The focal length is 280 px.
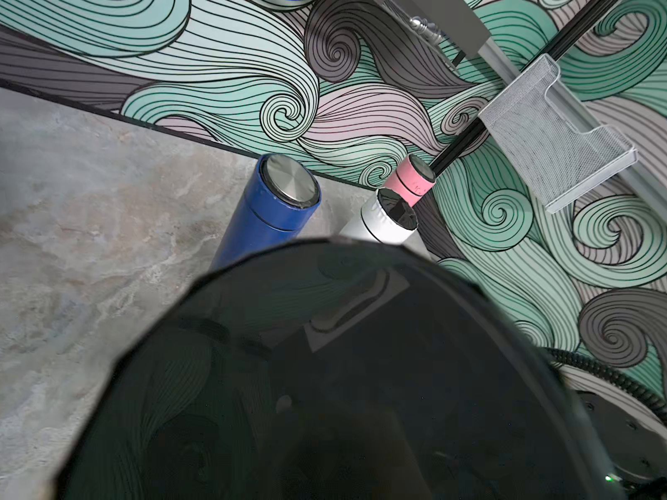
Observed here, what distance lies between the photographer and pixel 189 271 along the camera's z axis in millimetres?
388

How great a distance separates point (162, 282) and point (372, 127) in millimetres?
558

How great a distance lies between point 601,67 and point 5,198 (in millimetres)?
1003

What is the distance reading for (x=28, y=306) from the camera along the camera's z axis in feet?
0.917

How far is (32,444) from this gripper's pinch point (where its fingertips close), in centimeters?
30.9

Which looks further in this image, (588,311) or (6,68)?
(588,311)

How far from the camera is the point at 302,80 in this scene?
1.806 feet

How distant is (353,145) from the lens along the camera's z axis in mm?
721

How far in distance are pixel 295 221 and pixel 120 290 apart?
0.242 metres

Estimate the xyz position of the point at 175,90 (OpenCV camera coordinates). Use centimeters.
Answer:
(-27.6, -26.1, 49.2)

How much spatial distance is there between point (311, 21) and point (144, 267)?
449 mm

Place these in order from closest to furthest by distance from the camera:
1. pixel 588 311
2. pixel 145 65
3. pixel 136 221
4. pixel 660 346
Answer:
pixel 136 221
pixel 145 65
pixel 660 346
pixel 588 311

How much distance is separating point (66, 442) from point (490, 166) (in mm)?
899

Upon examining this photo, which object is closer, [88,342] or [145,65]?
[88,342]

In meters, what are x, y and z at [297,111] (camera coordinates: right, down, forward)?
(-0.076, -0.275, 0.599)

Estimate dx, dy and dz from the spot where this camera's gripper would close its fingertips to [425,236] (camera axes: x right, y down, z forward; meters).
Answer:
(0.288, -0.090, 0.792)

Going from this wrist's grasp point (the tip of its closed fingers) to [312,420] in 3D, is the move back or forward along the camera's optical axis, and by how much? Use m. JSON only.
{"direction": "back", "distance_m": 0.025}

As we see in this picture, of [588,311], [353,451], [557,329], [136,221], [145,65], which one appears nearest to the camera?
[353,451]

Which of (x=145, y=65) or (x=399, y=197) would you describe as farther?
(x=145, y=65)

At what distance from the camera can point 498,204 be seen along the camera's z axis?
2.380 ft

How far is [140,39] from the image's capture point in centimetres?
42.5

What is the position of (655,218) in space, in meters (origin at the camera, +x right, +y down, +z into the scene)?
(0.592, -0.054, 0.516)

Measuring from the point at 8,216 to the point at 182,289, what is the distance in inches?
7.50

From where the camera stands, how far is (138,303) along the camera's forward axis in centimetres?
33.3

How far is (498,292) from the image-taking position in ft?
2.351

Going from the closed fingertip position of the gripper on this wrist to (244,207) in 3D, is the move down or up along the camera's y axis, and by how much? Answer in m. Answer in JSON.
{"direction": "up", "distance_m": 0.088}

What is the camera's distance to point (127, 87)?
1.522 feet
